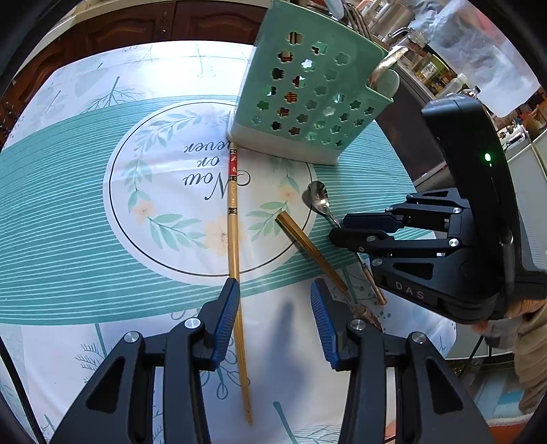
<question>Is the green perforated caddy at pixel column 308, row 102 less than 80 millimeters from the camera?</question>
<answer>No</answer>
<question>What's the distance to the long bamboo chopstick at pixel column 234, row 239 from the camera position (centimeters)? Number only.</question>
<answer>16.6</answer>
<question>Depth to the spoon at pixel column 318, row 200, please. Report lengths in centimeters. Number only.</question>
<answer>20.6</answer>
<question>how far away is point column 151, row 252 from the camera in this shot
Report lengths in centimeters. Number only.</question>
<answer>14.2</answer>
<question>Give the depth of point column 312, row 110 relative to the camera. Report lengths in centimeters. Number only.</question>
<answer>16.1</answer>
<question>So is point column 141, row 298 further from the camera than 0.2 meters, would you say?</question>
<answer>No</answer>
